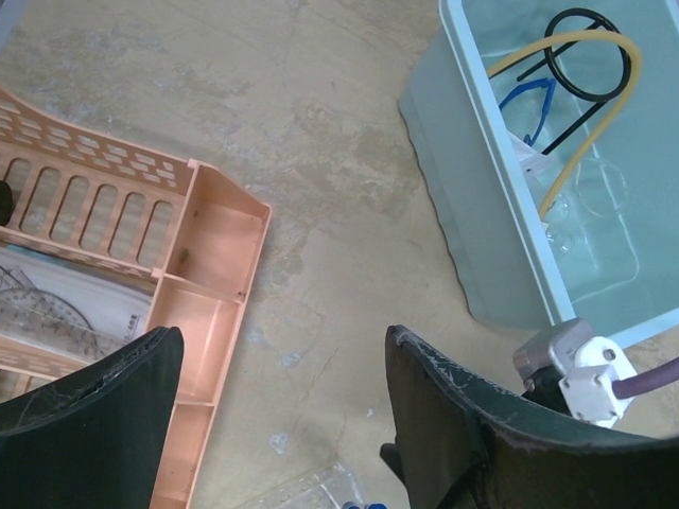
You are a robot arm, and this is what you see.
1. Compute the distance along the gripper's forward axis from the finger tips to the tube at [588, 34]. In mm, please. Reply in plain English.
277 mm ahead.
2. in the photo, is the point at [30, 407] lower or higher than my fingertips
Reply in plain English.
The point at [30, 407] is lower in the photo.
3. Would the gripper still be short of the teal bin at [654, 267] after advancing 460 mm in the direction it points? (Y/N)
N
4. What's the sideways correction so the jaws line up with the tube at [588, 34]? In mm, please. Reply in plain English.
My estimate is 224 mm right.
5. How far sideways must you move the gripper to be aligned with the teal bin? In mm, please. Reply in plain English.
About 339 mm right, I think.
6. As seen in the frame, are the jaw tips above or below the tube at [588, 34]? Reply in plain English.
In the frame, the jaw tips are below the tube at [588, 34].
